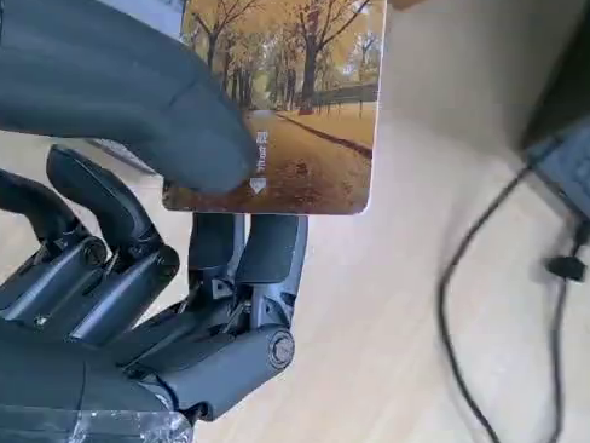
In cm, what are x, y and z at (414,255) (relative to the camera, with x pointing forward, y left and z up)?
(33.5, -7.4, -2.2)

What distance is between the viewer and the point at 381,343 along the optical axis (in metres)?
0.324

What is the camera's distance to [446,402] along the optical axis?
1.155 feet

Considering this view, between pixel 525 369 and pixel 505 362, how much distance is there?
0.021 m

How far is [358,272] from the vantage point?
315 mm

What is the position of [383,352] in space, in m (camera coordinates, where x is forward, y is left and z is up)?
(0.326, -0.054, -0.081)

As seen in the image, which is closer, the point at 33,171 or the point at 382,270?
the point at 33,171

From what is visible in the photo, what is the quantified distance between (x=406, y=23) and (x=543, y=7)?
12.6cm

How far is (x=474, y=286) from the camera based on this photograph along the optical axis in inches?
14.20

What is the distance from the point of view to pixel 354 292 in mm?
314

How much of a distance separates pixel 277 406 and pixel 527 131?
254mm

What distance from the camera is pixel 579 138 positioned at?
0.385m

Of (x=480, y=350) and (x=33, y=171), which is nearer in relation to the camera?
(x=33, y=171)

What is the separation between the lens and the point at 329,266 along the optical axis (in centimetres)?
30.5

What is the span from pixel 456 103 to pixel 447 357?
0.165 m

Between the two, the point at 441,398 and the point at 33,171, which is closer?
the point at 33,171

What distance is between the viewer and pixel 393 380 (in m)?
0.330

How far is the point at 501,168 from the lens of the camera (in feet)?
1.216

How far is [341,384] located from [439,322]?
0.266 ft

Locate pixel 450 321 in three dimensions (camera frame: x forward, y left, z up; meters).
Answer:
(0.351, -0.100, -0.065)

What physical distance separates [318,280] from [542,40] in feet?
0.793
